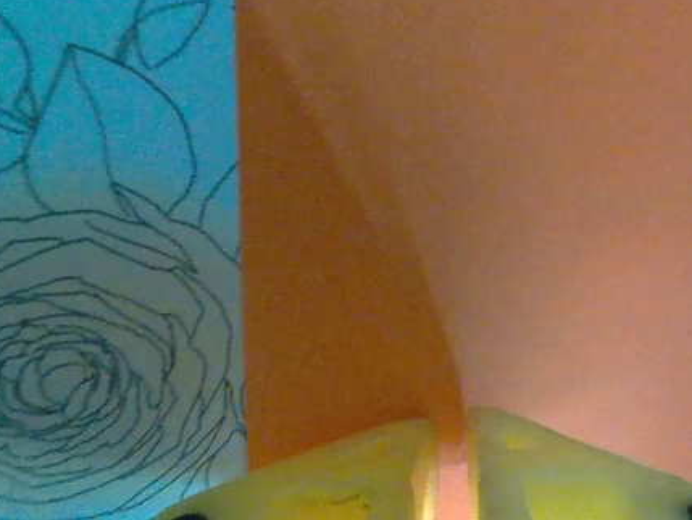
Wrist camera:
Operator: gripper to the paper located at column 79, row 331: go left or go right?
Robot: Looks like left.
